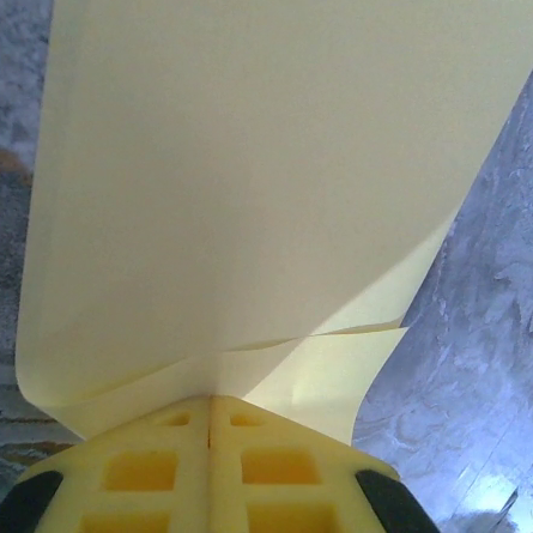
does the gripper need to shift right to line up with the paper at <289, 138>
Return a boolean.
True
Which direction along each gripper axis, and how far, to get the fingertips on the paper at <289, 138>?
Right: 0.5 inches, up: 2.2 inches and forward: 0.3 inches
